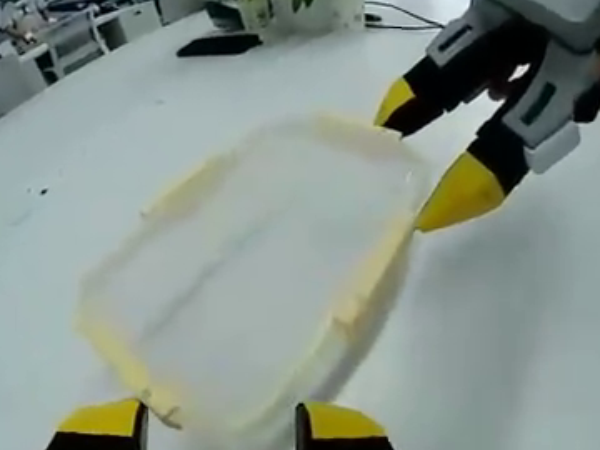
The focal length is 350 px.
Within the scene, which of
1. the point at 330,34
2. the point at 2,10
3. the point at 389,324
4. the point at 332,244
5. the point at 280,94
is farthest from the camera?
the point at 2,10

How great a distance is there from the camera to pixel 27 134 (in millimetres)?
484

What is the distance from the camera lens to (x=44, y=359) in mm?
176

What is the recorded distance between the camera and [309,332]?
0.182 meters

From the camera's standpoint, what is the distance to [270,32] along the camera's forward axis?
0.651 metres

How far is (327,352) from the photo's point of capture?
6.96 inches

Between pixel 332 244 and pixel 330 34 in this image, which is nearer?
pixel 332 244

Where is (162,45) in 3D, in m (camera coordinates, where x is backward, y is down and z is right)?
(-0.741, -0.450, -0.315)

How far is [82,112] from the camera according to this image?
491mm

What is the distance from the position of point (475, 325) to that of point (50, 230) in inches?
13.90

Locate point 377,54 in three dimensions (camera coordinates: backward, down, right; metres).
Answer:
(-0.504, -0.266, 0.134)

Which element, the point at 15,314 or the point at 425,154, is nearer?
the point at 15,314

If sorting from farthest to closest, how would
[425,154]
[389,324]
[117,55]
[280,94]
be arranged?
[117,55], [280,94], [425,154], [389,324]

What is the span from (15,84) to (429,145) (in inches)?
39.71

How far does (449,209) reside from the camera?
15.5cm

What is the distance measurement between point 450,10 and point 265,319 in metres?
1.000

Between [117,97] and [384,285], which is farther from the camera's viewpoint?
[117,97]

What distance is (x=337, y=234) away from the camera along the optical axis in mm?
221

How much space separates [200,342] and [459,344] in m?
0.145

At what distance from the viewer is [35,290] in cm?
22.0

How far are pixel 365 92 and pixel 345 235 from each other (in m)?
0.249

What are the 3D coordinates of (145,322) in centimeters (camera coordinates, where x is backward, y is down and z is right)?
(-18.7, 5.8, -8.9)

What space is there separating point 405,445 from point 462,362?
0.179 feet
